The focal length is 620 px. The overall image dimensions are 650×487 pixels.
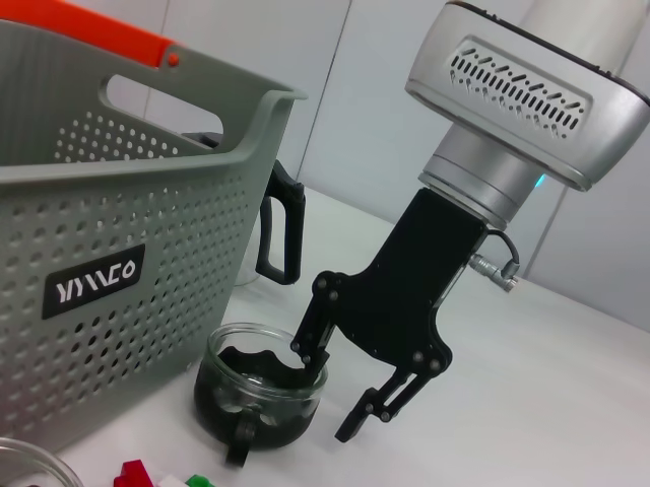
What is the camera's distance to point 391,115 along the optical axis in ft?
3.091

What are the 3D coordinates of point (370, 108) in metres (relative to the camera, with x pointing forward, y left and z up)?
(0.955, -0.080, 0.216)

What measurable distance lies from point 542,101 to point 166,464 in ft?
0.855

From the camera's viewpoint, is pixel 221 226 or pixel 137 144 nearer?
pixel 221 226

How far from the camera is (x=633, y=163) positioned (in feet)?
2.678

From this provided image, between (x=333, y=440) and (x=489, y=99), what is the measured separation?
9.07 inches

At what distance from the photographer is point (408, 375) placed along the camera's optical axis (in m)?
0.337

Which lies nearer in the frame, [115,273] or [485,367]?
[115,273]

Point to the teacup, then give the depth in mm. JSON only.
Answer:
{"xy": [259, 390], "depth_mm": 348}

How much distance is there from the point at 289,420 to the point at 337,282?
0.286 ft

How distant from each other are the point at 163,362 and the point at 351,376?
0.165 meters

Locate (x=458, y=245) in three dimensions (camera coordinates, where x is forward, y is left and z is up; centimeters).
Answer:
(31.6, -7.2, 0.1)

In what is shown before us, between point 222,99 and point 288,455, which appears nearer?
point 288,455

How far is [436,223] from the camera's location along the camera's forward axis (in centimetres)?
31.9

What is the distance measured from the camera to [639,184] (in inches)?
32.19

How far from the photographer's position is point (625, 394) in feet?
2.027

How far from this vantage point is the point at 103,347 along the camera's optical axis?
0.300 m

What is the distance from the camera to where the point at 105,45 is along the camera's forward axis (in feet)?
1.543
